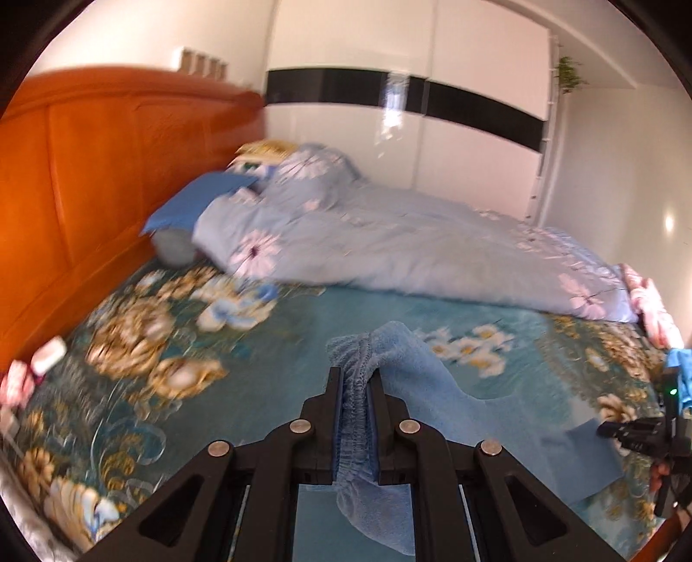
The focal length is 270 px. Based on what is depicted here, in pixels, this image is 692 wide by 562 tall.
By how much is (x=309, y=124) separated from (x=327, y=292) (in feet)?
4.97

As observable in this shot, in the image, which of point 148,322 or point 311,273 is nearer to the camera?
point 148,322

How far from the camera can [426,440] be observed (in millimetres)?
69

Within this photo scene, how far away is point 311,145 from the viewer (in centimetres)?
115.0

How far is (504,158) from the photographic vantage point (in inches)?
59.30

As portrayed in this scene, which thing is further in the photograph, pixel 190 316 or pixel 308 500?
pixel 190 316

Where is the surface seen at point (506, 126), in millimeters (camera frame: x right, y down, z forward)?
(1140, -1271, 1357)

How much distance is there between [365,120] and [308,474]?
6.194 ft

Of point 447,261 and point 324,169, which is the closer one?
point 447,261

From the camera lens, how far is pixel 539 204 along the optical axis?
1777 mm

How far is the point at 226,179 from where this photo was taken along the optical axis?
71.0 cm

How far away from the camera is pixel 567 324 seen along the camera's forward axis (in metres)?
0.54

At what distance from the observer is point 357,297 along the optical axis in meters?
0.57

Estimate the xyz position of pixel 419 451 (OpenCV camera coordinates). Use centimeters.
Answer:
(2.0, 4.3, 6.5)

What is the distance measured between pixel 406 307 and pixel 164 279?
58.7 cm

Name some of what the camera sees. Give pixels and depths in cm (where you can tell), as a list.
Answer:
- blue garment (415, 371)
- white wardrobe (410, 142): 153.6 cm
- floral bedspread (276, 346): 42.7 cm
- pale blue quilt (389, 246): 66.0 cm
- orange wooden headboard (108, 173)

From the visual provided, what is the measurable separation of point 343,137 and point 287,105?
0.47m

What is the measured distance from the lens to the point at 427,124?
1448 millimetres
